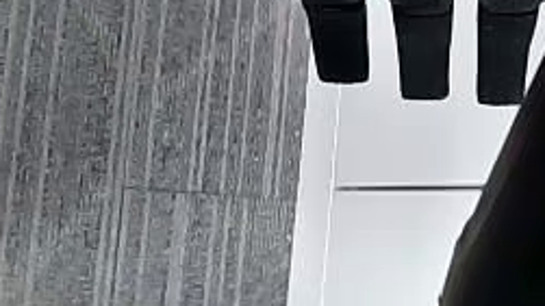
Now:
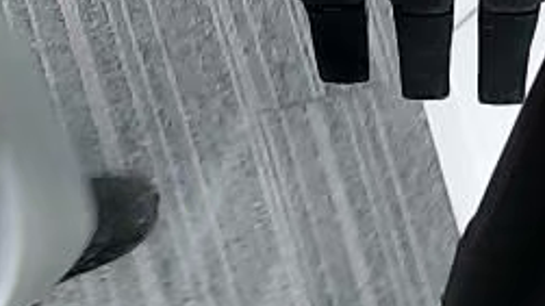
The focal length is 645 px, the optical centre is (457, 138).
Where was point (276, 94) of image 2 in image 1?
[150, 175]
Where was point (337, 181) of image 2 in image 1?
[178, 278]
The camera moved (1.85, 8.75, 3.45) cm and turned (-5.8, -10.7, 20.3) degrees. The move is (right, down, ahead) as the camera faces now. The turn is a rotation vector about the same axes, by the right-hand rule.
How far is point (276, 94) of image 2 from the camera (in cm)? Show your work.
Match in image 1: (150, 175)
Lens distortion: small
With the camera's turn undone = (150, 175) rotated by (5.8, 10.7, -20.3) degrees = (305, 187)
Disparity in y = 187 - 94 = 93 px
Pixels from centre = 187 - 138 = 49 px
Depth = (focal length * move down - pixels from centre * move ahead) / disparity = (645 * 8.75 - 49 * 3.45) / 93 = (5643.75 - 169.05) / 93 = 5474.7 / 93 = 58.9 cm
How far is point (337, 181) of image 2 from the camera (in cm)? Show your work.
Match in image 1: (178, 278)
Lens distortion: small
With the camera's turn undone = (178, 278) rotated by (5.8, 10.7, -20.3) degrees = (363, 267)
Disparity in y = 267 - 181 = 86 px
Pixels from centre = 267 - 138 = 129 px
Depth = (focal length * move down - pixels from centre * move ahead) / disparity = (645 * 8.75 - 129 * 3.45) / 86 = (5643.75 - 445.05) / 86 = 5198.7 / 86 = 60.4 cm
